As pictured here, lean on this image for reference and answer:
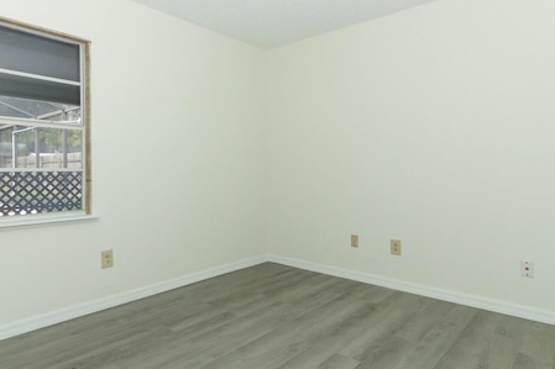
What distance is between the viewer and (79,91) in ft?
8.58

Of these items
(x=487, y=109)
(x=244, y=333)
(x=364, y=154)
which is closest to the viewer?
(x=244, y=333)

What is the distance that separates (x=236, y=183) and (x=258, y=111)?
0.84 meters

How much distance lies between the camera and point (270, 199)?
4.17 m

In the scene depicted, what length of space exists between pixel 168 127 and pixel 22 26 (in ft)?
4.04

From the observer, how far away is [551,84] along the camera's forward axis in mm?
2579

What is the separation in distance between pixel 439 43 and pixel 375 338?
2232 mm

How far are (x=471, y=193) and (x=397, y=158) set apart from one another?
2.01 feet

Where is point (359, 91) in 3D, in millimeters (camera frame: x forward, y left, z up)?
(3452, -727, 843)

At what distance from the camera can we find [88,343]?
220 centimetres

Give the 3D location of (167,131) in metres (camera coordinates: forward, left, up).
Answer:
(3.13, 0.94, 0.45)

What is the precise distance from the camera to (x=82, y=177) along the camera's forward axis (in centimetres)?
264

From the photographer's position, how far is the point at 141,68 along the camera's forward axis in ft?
9.56

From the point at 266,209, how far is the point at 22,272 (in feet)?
7.90

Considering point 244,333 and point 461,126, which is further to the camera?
point 461,126

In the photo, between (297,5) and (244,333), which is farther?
(297,5)

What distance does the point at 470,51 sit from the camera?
2873 millimetres

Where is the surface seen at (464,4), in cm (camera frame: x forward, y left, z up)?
(288, -138, 135)

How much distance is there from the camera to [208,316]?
8.66 feet

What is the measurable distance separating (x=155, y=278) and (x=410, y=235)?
2128 mm

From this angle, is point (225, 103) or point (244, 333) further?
point (225, 103)

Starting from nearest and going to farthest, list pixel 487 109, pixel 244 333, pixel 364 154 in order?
pixel 244 333 < pixel 487 109 < pixel 364 154

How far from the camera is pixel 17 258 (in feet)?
7.48
